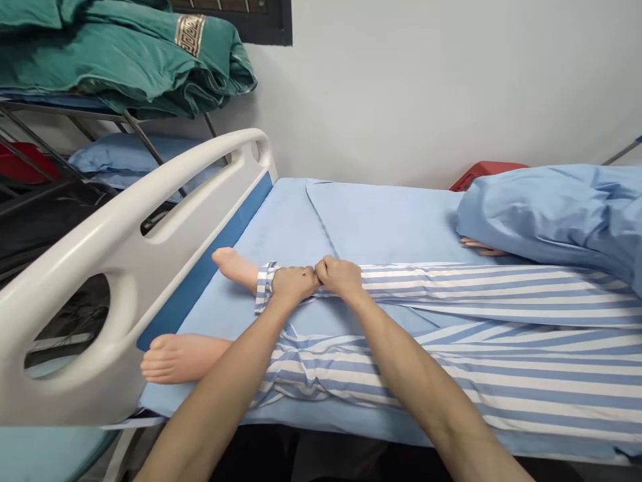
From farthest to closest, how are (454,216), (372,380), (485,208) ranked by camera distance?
(454,216), (485,208), (372,380)

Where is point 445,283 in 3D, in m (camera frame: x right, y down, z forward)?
(0.259, 0.116, 0.423)

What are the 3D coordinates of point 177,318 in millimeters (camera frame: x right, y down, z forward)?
(-271, 194, 402)

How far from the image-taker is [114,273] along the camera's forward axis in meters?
0.293

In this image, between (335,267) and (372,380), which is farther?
(335,267)

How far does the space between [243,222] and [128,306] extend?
371 mm

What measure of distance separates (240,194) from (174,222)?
23.9 centimetres

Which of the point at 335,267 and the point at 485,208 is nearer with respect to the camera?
the point at 335,267

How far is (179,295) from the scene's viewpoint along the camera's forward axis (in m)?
0.400

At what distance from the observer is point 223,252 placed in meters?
0.361

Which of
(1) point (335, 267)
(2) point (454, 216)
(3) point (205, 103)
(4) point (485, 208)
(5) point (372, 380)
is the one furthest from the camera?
(3) point (205, 103)

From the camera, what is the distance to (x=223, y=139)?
19.33 inches

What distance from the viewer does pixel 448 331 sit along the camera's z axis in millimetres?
430

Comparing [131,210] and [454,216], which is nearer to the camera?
[131,210]

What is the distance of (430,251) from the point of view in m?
0.615

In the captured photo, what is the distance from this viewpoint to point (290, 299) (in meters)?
0.366

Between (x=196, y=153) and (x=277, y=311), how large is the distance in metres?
0.420

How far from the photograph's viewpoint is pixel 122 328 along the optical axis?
306 millimetres

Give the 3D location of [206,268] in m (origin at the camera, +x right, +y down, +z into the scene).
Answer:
(-0.253, 0.081, 0.469)

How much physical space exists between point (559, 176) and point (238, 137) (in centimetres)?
74.7

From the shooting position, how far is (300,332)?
1.337 feet

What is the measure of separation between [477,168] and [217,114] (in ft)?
4.433

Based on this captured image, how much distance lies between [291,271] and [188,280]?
200 millimetres
